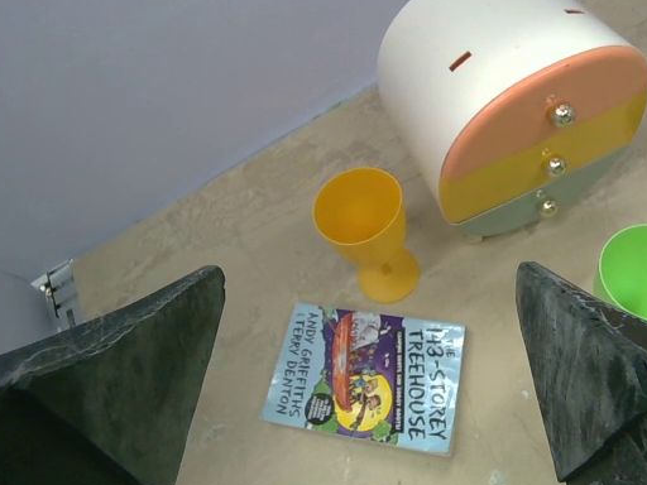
How long does the book @ (368, 377) measure from end to end? Answer: Approximately 0.20 m.
Judging by the image, how wide do you think the book @ (368, 377) is? Answer: Approximately 0.13 m.
